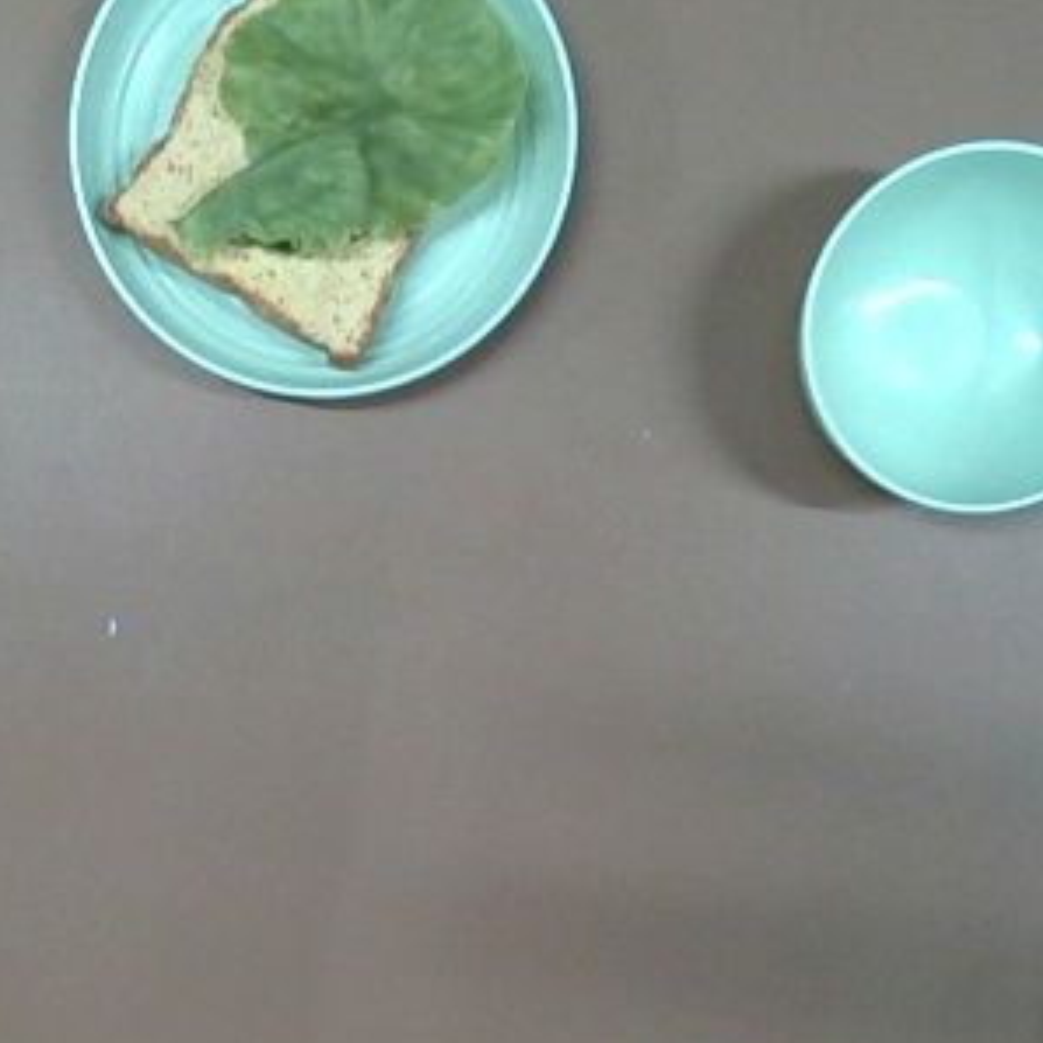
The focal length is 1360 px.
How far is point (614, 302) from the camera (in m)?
0.554
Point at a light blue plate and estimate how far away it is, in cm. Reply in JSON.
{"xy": [477, 260], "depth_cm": 54.5}
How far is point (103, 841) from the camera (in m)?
0.591
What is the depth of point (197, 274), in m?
0.544
